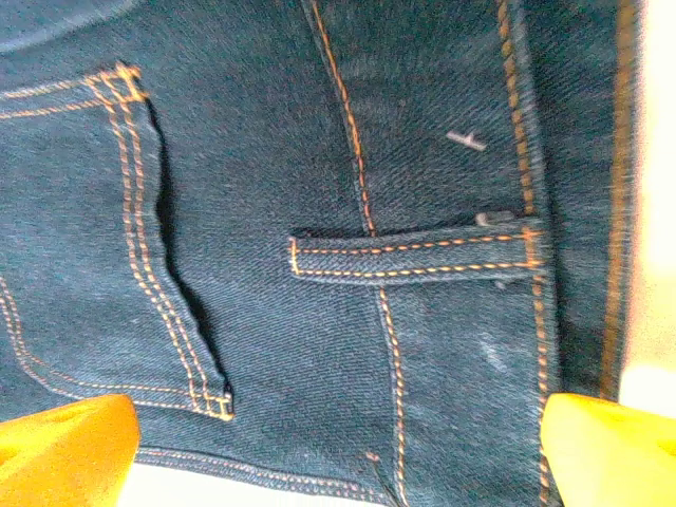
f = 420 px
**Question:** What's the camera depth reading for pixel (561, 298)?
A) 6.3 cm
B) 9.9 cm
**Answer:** B

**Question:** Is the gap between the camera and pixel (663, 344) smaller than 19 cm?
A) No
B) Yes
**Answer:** B

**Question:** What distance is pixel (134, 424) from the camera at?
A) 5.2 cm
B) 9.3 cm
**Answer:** B

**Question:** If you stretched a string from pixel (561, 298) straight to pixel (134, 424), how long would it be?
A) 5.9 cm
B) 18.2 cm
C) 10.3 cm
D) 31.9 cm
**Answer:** C

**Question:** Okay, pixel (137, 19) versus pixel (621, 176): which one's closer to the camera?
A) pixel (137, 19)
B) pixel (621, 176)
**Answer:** B

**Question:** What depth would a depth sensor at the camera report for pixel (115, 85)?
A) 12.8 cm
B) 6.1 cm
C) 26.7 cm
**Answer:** A

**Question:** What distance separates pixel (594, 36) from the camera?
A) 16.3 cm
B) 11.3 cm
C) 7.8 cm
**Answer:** C

